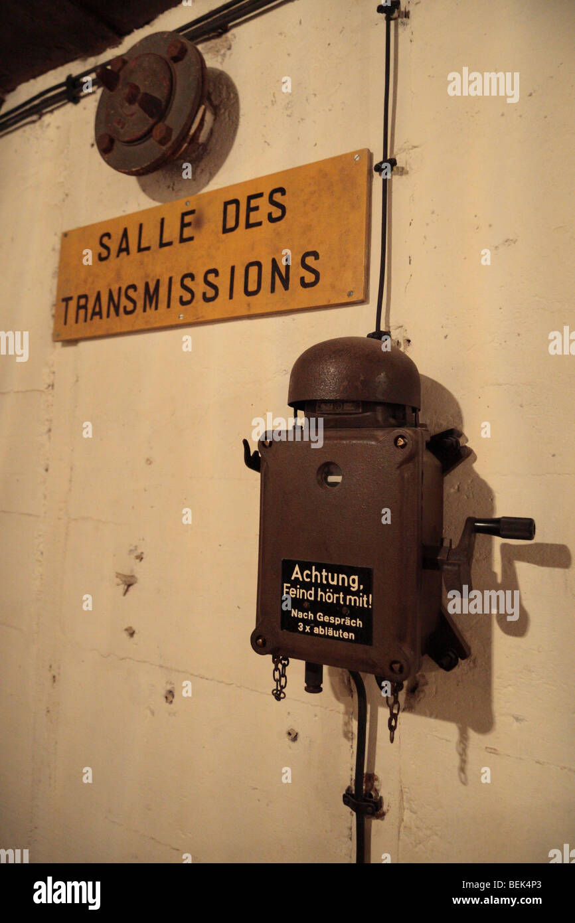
The real-world width of the black warning label is close to 10 centimeters.
The true length of the metal chain near (393, 708), not its pixel size, is 7 centimeters.
A string stretched from the metal chain near (393, 708) to the black warning label near (328, 601) would measure 20 centimeters.
